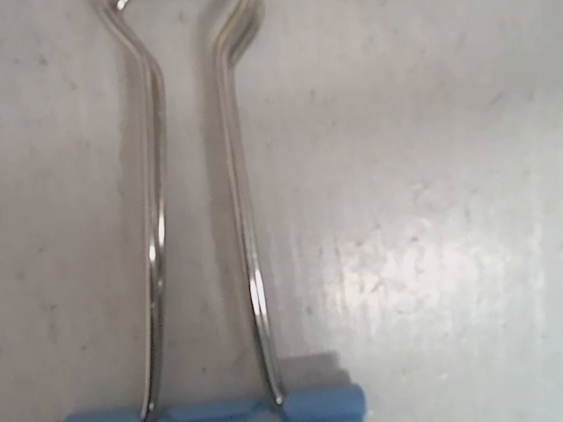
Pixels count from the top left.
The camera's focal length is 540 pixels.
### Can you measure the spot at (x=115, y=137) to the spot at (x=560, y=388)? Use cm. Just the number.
8.6

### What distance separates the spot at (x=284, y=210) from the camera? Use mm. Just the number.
85

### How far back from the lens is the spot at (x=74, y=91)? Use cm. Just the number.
7.4

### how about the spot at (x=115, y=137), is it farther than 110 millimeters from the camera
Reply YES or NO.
NO

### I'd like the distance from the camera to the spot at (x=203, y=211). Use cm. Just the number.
8.2

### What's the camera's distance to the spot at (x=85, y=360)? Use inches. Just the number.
3.3

